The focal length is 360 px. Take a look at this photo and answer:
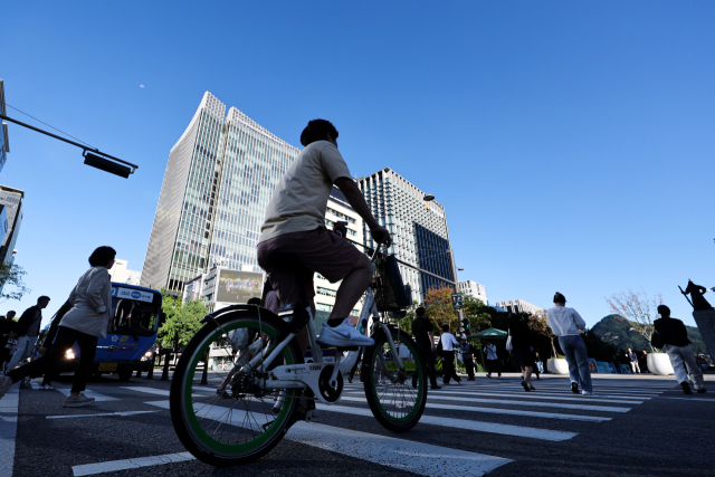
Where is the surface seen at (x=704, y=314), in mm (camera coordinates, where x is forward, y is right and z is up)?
(11922, 11466, -2511)

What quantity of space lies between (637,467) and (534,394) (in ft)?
16.0

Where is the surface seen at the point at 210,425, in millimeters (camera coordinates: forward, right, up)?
(1648, -671, -853)

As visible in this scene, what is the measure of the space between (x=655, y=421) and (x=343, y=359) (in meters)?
2.64

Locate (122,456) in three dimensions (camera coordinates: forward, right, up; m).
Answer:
(1.71, -1.12, -1.04)

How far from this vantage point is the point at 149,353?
35.8ft

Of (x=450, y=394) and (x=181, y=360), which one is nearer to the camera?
(x=181, y=360)

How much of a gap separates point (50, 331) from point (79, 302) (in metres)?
1.08

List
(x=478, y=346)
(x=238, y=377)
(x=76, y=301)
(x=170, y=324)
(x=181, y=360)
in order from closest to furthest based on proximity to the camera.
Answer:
(x=181, y=360), (x=238, y=377), (x=76, y=301), (x=478, y=346), (x=170, y=324)

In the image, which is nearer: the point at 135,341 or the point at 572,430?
the point at 572,430

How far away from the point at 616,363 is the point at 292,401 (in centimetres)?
3688

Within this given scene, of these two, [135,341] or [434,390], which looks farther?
[135,341]

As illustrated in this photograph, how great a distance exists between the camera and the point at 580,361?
6.32 metres

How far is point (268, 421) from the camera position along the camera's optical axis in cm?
186

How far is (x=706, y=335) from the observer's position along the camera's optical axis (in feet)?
39.2

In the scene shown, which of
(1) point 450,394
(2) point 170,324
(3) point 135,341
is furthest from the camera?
(2) point 170,324

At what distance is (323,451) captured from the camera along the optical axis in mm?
1824

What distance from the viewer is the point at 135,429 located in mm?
2420

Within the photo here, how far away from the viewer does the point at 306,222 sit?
2137 mm

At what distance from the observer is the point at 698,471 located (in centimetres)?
151

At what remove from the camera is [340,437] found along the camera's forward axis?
2.17 metres

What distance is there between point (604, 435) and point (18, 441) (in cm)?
350

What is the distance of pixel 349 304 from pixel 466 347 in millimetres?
12596
